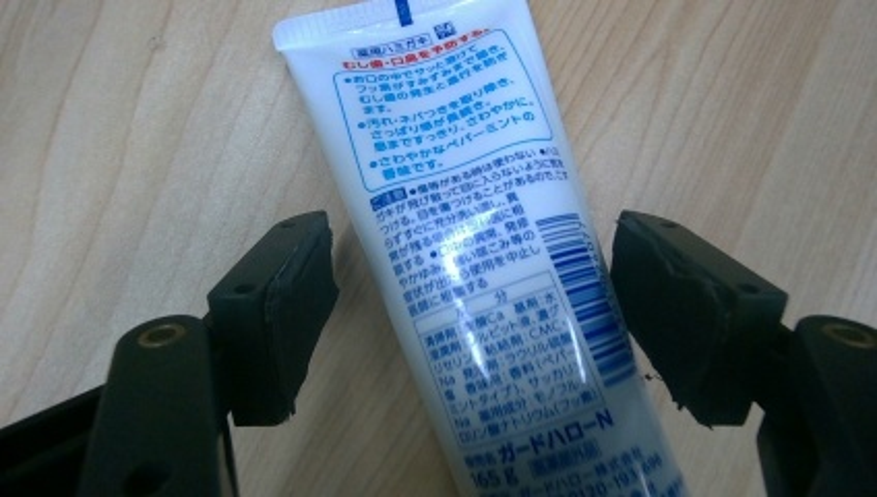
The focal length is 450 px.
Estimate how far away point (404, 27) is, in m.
0.106
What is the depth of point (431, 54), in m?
0.103
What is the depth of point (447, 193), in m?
0.087
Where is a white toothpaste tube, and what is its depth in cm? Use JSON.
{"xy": [420, 73], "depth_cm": 10.1}
